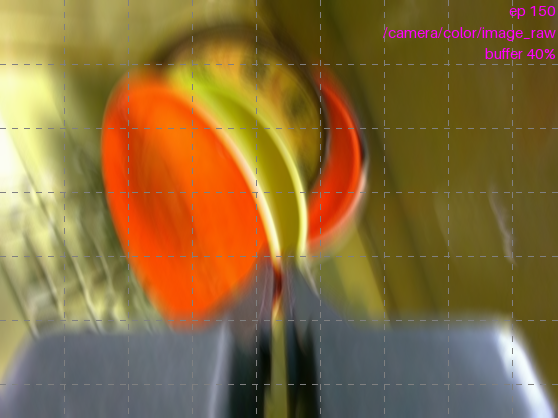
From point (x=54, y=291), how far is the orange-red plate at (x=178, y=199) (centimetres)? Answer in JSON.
{"value_cm": 10.7}
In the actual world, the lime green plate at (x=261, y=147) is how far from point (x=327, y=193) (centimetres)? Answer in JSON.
{"value_cm": 10.9}
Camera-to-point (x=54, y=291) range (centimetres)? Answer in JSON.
{"value_cm": 21.6}
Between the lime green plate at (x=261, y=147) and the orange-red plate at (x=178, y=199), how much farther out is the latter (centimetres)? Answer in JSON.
{"value_cm": 4.9}
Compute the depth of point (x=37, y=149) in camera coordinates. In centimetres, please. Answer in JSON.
{"value_cm": 22.5}
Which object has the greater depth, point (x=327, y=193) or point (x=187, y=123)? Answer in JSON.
{"value": "point (x=327, y=193)"}
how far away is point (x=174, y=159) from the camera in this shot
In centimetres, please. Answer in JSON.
{"value_cm": 18.1}
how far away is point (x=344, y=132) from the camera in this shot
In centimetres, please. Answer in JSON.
{"value_cm": 23.0}
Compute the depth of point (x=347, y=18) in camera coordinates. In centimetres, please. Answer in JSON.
{"value_cm": 21.8}
